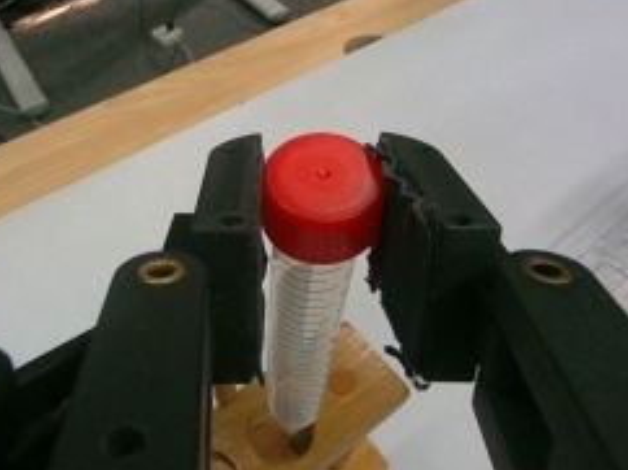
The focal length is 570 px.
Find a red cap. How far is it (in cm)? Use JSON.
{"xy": [323, 170], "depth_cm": 8.7}
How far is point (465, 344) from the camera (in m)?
0.08
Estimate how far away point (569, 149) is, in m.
0.40
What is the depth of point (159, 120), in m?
0.47
